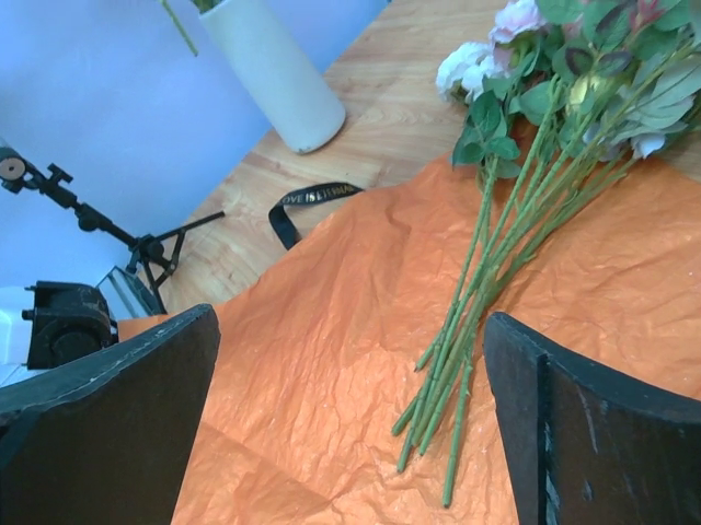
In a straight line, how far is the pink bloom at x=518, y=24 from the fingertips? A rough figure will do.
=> Roughly 39 centimeters
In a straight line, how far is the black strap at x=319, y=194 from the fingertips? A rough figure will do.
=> Roughly 45 centimeters
